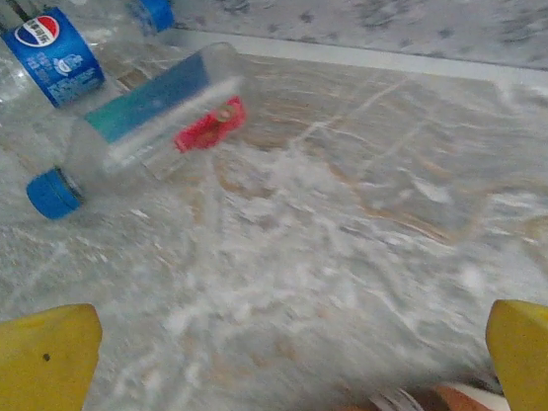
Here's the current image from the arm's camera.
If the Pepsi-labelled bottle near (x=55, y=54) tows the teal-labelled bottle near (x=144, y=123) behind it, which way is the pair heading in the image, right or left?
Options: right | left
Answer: left
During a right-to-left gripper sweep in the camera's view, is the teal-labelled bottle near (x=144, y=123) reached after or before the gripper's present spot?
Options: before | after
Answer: after
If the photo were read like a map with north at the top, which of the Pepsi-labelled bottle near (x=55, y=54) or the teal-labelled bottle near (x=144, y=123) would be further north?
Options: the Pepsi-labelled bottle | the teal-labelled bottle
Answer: the Pepsi-labelled bottle
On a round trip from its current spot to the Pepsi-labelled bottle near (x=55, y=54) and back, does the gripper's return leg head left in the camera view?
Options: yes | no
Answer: no
